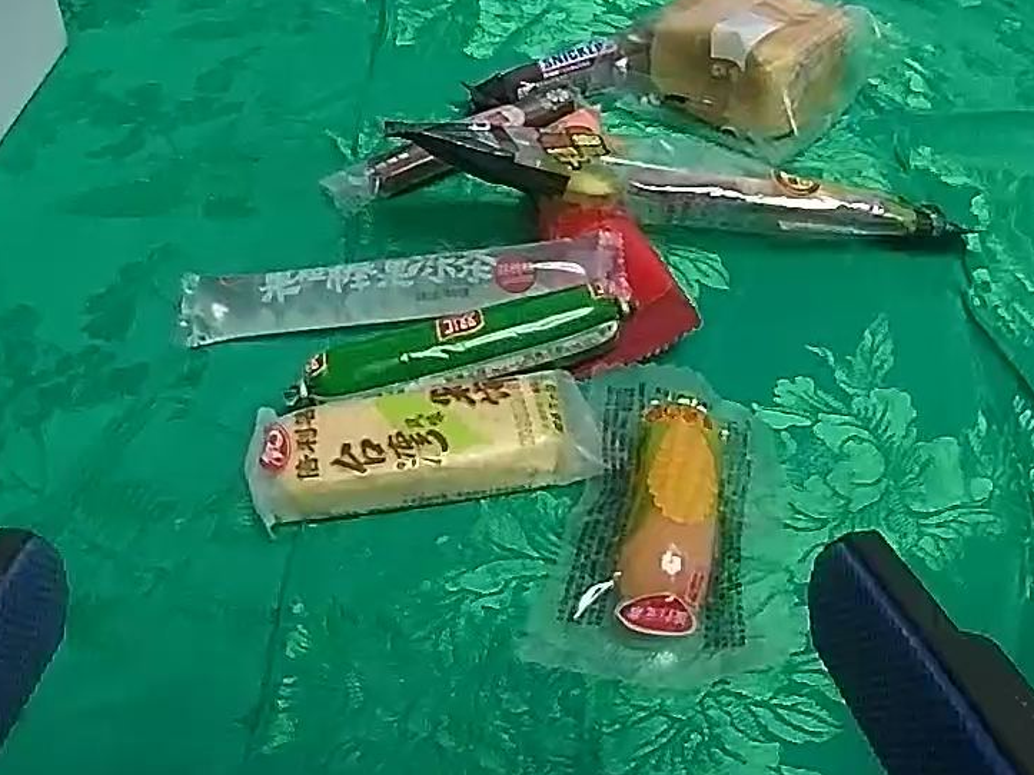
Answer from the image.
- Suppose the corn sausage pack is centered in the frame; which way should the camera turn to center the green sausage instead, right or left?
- Left.
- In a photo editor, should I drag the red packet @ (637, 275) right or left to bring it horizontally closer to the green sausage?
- Left.
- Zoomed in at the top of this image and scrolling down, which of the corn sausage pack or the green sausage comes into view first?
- The green sausage.
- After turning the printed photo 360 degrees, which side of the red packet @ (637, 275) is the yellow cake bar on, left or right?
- Left.
